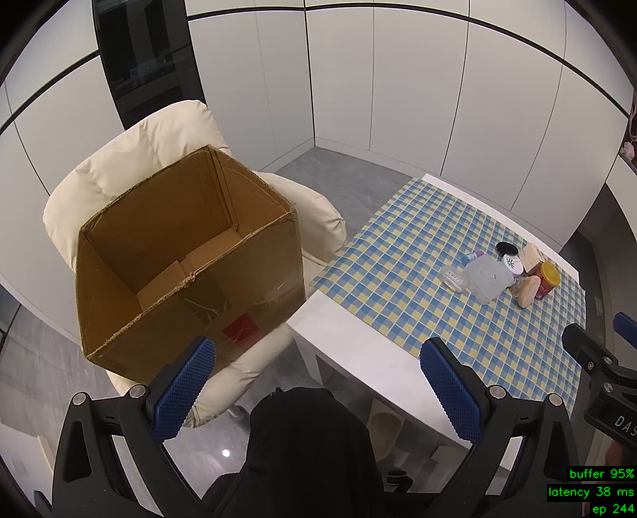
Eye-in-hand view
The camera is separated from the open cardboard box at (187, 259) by 492 millimeters.
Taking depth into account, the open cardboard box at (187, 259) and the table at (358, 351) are 407 millimeters apart.
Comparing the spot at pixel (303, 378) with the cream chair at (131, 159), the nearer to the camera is the cream chair at (131, 159).
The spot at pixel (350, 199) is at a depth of 1237 millimeters.
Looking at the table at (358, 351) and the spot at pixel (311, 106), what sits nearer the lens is the table at (358, 351).
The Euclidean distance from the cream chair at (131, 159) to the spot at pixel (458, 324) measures 759 millimeters.
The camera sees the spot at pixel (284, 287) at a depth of 348 millimeters.
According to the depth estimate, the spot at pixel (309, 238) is 468 millimeters from the camera.
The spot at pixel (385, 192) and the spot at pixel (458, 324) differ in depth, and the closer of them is the spot at pixel (458, 324).
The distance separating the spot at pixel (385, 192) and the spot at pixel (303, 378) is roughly 1026 millimeters.
